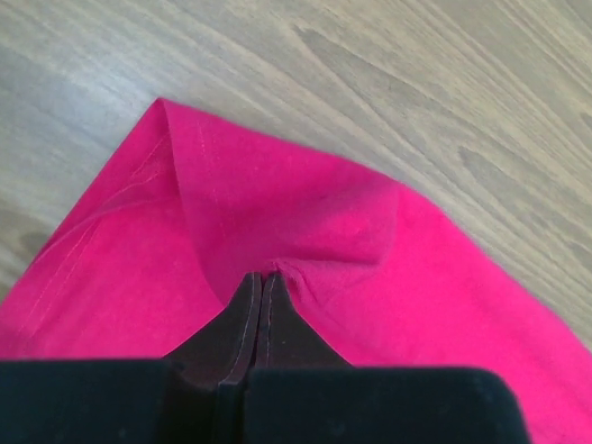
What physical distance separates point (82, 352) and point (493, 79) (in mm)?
287

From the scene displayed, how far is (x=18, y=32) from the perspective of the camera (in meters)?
0.203

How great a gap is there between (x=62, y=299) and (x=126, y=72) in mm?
122

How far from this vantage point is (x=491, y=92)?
0.273m

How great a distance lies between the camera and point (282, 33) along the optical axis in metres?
0.234

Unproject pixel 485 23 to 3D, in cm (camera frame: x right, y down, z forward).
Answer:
(11.2, -11.8, 26.4)

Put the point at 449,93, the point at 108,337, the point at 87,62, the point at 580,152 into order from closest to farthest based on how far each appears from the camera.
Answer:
the point at 87,62
the point at 108,337
the point at 449,93
the point at 580,152

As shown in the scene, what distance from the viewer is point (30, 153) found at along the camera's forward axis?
0.212 metres

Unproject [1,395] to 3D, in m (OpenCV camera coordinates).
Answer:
(-0.022, 0.013, 0.032)

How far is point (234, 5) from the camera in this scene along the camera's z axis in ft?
0.740

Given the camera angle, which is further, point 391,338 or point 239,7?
point 391,338

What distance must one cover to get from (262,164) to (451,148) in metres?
0.120

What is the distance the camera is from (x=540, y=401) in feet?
1.031

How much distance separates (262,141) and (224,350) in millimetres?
167

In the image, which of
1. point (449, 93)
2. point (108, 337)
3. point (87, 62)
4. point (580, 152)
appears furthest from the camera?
point (580, 152)

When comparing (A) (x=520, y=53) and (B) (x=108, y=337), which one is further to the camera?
(A) (x=520, y=53)

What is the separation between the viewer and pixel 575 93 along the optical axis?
289 mm

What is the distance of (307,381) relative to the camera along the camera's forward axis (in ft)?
0.108

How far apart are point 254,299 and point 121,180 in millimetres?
139

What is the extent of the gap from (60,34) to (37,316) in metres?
0.142

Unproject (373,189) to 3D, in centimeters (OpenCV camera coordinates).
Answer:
(4.4, -1.8, 25.2)

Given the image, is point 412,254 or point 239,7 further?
point 412,254

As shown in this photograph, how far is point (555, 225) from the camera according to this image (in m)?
0.303
